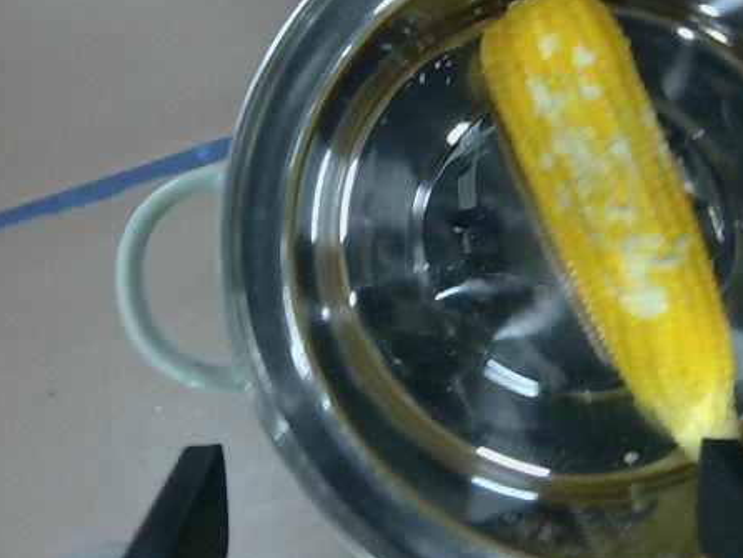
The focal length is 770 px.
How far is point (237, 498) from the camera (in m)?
0.36
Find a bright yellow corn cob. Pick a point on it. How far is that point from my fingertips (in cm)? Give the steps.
Where the fingertips would meet: at (455, 459), depth: about 16.0 cm
Bright yellow corn cob: at (578, 122), depth: about 26.0 cm
Forward = object depth - fingertip depth = 26.0 - 16.0 = 10.0 cm
Right of the fingertips: about 4.9 cm
Down from the fingertips: about -7.8 cm
Straight-line distance = sqrt(forward^2 + right^2 + down^2) = sqrt(10.0^2 + 4.9^2 + (-7.8)^2) = 13.6 cm
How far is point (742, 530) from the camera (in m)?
0.13
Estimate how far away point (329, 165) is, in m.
0.27
